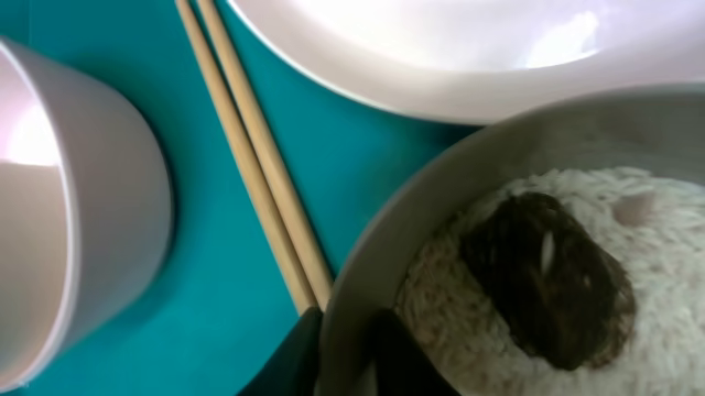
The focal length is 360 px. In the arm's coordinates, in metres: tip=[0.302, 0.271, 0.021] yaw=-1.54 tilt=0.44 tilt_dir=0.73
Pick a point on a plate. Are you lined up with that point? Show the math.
Plate: pixel (454, 61)
Where the gripper would land: (348, 327)
Offset right in the image ≈ 0.024 m
Offset up in the image ≈ 0.073 m
Image right, in the arm's axes = (cos(yaw), sin(yaw)) = (cos(-1.54), sin(-1.54)) = (0.031, -1.000)
Image up, in the arm's axes = (-sin(yaw), cos(yaw)) = (1.000, 0.031)
Move = offset right * image right + offset up * image up = 0.024 * (0.031, -1.000) + 0.073 * (1.000, 0.031) = (0.074, -0.022) m
New position = tip + move = (0.302, 0.271) + (0.074, -0.022) = (0.376, 0.249) m
Distance to move = sqrt(0.074^2 + (-0.022)^2) = 0.077 m
Lined up (within 0.02 m)? 0.077 >= 0.02, so no
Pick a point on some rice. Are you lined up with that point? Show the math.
Rice: pixel (654, 242)
Where the gripper would land: (348, 327)
Offset right in the image ≈ 0.080 m
Offset up in the image ≈ 0.022 m
Image right, in the arm's axes = (cos(yaw), sin(yaw)) = (cos(-1.54), sin(-1.54)) = (0.031, -1.000)
Image up, in the arm's axes = (-sin(yaw), cos(yaw)) = (1.000, 0.031)
Move = offset right * image right + offset up * image up = 0.080 * (0.031, -1.000) + 0.022 * (1.000, 0.031) = (0.024, -0.079) m
New position = tip + move = (0.302, 0.271) + (0.024, -0.079) = (0.326, 0.192) m
Distance to move = sqrt(0.024^2 + (-0.079)^2) = 0.083 m
Lined up (within 0.02 m)? 0.083 >= 0.02, so no
